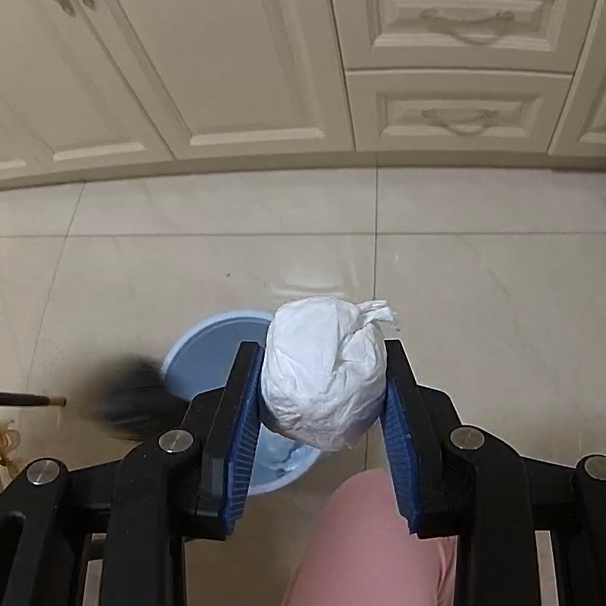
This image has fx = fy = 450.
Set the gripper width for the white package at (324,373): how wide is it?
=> Approximately 2.8 cm.
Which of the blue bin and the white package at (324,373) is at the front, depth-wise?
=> The white package.
